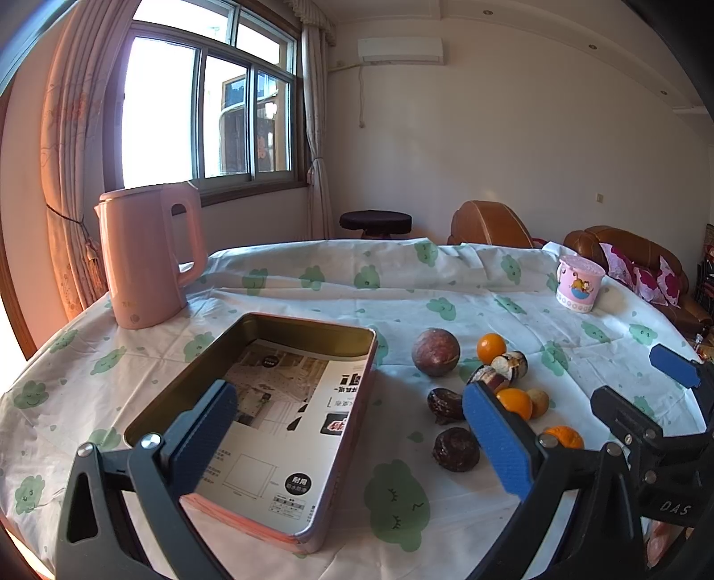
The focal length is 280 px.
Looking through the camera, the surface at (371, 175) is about 2.35 metres away.
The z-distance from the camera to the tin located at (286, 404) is 0.23 metres.
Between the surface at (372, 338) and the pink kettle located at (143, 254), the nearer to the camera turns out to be the surface at (372, 338).
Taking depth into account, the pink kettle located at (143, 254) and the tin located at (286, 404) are 0.31 metres apart.
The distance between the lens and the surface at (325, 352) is 0.29 metres.
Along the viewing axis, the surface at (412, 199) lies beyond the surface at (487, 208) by 1.01 metres.
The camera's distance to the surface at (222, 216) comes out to 1.38 metres.
